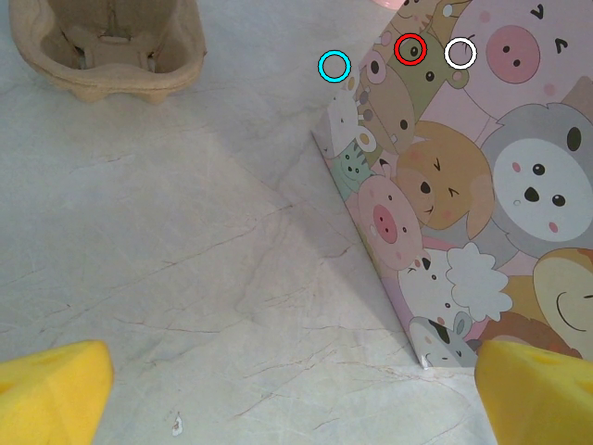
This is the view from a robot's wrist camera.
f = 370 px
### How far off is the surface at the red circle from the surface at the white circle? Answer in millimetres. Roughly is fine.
34

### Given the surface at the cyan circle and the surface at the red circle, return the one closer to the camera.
surface at the red circle

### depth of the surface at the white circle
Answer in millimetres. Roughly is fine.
174

